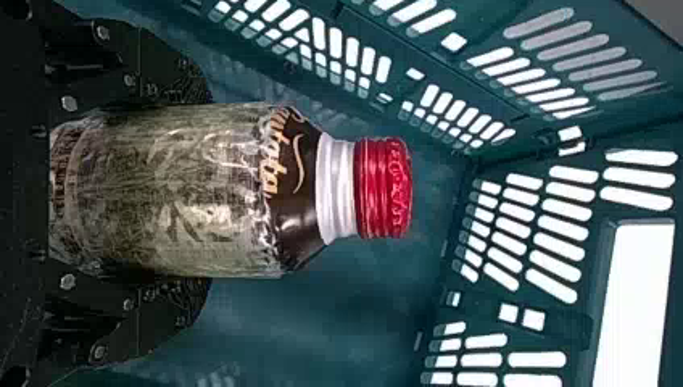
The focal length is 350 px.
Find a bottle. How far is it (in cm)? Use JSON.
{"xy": [211, 191], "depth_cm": 12.3}
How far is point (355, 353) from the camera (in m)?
0.30
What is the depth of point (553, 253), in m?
0.24
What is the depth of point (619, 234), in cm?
21.0
